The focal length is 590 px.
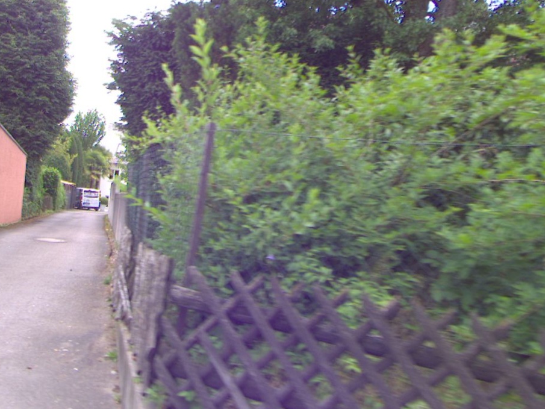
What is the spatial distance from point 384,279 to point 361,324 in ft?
1.14

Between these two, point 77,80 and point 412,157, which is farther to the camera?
point 77,80

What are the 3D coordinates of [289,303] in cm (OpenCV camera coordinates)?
(8, 50, 312)

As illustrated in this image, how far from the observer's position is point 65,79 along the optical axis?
23.2m

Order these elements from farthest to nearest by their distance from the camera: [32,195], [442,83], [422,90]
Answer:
[32,195] → [422,90] → [442,83]

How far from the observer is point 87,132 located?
59226 mm

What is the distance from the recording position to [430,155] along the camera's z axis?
406cm

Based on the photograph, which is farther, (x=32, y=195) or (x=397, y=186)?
(x=32, y=195)

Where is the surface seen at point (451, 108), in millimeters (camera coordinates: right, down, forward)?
(1012, -530, 3603)

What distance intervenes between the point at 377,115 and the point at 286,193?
69 cm

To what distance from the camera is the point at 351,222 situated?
12.0ft

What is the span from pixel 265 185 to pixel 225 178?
0.41 m

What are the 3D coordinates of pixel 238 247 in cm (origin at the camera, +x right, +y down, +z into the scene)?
(-21, 24, 348)

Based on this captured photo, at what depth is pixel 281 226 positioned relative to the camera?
129 inches

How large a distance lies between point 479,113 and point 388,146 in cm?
86

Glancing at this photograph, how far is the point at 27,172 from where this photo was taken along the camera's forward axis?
72.7 feet

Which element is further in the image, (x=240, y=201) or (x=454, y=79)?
(x=240, y=201)

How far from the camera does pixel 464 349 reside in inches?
119

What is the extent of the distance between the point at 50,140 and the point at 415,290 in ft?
72.2

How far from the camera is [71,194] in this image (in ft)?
150

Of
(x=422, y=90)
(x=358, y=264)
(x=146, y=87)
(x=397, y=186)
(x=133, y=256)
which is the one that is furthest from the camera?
(x=146, y=87)

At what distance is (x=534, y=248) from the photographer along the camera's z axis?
3204 millimetres

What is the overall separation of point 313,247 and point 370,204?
17.8 inches
